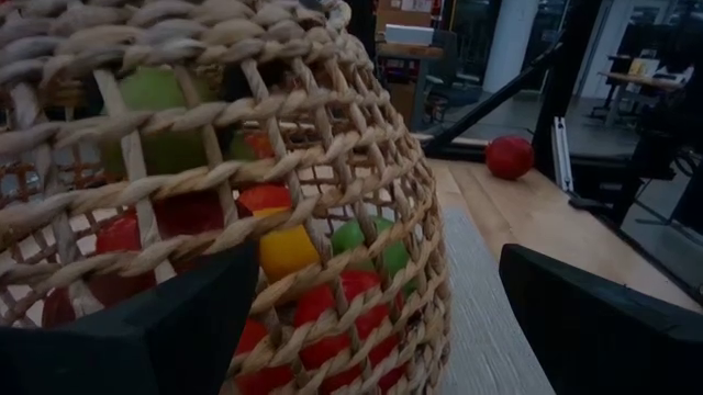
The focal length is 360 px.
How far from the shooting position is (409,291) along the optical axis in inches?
8.00

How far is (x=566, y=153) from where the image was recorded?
0.668 meters

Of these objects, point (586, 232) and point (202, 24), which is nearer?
point (202, 24)

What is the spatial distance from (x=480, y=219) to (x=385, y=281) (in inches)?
15.15

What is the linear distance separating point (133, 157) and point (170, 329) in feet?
0.327

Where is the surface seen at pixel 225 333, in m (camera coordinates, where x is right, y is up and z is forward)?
(-0.032, -0.033, 0.087)

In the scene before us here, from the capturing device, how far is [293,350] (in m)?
0.152

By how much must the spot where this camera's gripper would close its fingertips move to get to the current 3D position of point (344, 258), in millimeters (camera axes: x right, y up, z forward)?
(-15, -8, 53)

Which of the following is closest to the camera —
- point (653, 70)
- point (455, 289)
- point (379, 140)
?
point (379, 140)

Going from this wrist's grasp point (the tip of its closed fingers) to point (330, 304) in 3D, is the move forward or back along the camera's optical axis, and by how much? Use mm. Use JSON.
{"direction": "forward", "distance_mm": 57}

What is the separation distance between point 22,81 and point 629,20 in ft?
22.255

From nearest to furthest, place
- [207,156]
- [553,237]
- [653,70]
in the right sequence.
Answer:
[207,156], [553,237], [653,70]

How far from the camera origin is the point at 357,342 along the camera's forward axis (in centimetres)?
16.9

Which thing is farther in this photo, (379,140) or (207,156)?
(379,140)

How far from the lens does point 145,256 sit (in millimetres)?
136

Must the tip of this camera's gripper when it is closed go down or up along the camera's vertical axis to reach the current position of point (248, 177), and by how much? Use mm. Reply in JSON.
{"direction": "up", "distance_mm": 28}

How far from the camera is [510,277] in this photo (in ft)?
0.339

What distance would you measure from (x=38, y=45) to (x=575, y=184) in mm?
830

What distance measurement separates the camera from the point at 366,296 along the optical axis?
171mm

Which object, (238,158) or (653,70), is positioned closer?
(238,158)

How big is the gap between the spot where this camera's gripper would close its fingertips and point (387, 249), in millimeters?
74

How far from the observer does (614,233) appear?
510 millimetres

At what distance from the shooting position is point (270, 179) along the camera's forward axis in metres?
0.150

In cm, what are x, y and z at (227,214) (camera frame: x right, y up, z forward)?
(-5.1, -0.6, 14.4)

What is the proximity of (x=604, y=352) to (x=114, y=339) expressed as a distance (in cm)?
8.8

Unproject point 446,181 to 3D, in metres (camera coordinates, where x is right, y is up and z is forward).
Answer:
(0.169, 0.033, 0.650)

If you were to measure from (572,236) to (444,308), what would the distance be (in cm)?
36.5
